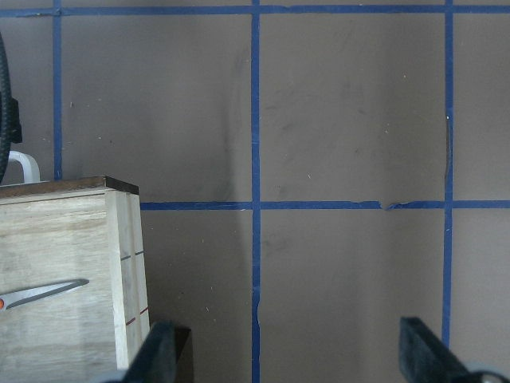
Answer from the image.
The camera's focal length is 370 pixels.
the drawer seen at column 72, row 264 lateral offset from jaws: 18 cm to the left
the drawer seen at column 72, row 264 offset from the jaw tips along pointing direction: 18 cm
